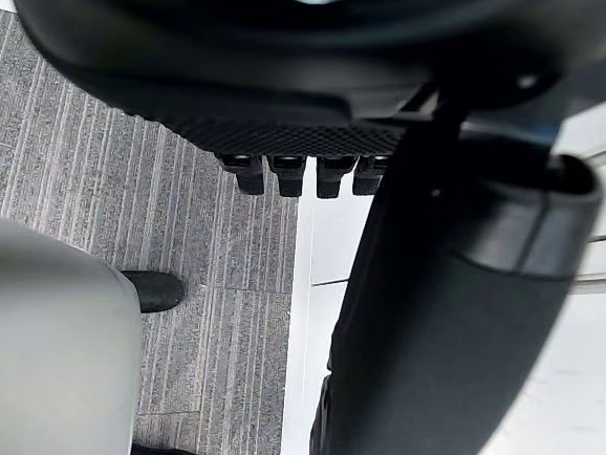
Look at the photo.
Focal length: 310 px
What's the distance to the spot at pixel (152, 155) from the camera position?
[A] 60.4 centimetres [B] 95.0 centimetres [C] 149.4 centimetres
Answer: A
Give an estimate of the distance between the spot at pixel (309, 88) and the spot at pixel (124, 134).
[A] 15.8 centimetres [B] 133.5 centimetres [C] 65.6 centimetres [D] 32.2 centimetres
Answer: C
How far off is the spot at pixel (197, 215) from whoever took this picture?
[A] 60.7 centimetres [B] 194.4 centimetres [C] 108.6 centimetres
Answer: A
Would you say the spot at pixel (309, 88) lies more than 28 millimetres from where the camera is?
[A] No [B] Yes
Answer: B
